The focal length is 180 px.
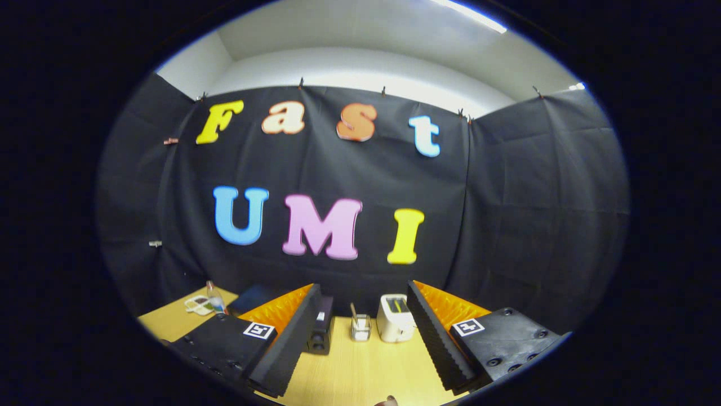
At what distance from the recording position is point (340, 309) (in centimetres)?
78.3

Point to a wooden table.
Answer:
(349, 371)

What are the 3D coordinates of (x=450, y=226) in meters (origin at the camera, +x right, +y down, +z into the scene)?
(0.442, 0.127, 0.871)

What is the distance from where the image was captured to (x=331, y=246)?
30.12 inches

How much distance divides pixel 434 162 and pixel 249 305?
42.57 inches

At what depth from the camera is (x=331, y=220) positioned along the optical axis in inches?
29.98

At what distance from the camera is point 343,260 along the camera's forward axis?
0.782 meters

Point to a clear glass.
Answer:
(360, 327)

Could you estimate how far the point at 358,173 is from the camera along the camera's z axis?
2.542 ft

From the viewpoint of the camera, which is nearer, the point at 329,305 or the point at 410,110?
the point at 329,305

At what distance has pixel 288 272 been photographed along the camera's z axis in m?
0.751

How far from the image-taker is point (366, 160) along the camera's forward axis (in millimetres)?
784

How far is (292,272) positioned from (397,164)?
2.516 feet

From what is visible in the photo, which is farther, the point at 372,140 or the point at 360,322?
the point at 372,140

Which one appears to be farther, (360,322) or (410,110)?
(410,110)

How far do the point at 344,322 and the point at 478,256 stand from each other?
748mm

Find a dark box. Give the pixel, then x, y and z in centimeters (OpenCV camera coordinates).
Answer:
(319, 326), at (-14.1, 42.3, 42.2)

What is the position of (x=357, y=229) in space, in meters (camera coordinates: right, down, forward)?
(-0.036, 0.120, 0.784)

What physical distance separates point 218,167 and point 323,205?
1.994 ft

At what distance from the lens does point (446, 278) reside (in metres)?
0.879

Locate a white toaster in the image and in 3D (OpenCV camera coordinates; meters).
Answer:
[395, 318], at (0.106, 0.465, 0.526)
